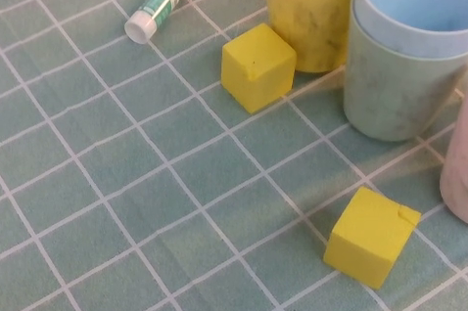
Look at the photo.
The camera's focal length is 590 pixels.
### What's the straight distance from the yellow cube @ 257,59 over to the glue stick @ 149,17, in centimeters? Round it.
10 cm

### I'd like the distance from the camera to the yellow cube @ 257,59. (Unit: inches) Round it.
15 in

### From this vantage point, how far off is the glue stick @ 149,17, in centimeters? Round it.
43 cm

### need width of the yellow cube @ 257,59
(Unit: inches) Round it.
2 in

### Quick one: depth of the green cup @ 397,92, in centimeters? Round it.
33 cm

